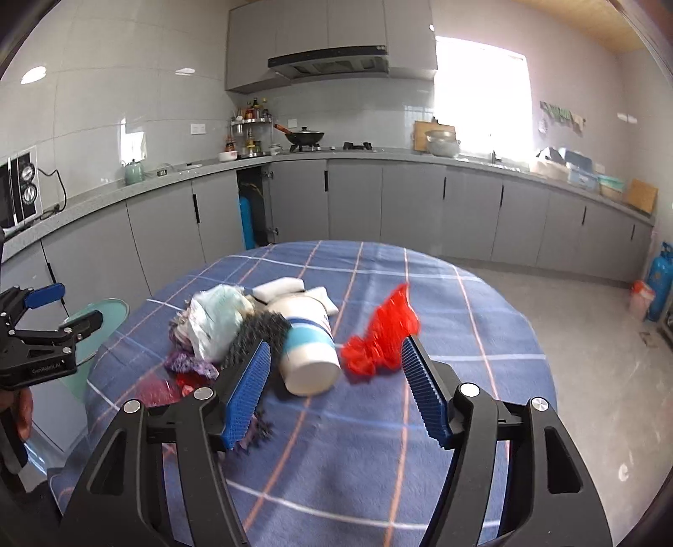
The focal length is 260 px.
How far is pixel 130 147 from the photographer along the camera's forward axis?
1069mm

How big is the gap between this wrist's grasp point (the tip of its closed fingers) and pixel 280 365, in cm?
10.5

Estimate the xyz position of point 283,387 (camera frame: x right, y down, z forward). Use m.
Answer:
(-0.048, 0.107, 0.230)

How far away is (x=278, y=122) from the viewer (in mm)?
2097

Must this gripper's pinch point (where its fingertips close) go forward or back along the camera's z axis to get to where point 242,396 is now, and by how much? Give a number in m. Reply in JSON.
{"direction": "back", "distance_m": 0.051}

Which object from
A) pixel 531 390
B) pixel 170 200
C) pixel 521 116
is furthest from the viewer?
pixel 521 116

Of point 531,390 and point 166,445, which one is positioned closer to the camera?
point 166,445

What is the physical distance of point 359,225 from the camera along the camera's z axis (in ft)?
5.980

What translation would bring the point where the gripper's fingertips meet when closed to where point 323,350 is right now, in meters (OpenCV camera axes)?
(-0.009, 0.026, 0.084)

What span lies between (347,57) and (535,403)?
2071 millimetres

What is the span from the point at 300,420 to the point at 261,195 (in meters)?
1.930

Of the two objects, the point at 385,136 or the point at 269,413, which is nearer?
the point at 269,413

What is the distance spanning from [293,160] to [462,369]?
1783 millimetres

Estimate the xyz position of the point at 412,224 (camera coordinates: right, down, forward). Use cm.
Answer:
(54.6, -35.9, 171.8)

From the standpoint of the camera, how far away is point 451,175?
1.488 metres

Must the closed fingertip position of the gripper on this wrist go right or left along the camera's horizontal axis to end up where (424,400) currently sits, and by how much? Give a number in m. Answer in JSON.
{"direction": "right", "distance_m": 0.032}

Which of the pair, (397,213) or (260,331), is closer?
(260,331)

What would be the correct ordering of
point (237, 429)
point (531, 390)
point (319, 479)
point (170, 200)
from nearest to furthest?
point (237, 429)
point (319, 479)
point (531, 390)
point (170, 200)

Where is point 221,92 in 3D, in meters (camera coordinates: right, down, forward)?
(-0.981, -1.606, 1.696)

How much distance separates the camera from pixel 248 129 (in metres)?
2.085

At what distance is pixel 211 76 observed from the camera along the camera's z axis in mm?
1516

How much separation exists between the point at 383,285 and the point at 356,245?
0.538ft

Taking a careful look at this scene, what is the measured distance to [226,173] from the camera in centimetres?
130.6

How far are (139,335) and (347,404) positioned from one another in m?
0.285

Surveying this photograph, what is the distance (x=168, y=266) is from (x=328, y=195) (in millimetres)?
1173

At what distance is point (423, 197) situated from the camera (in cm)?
161.0

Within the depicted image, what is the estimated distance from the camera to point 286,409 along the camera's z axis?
0.208m
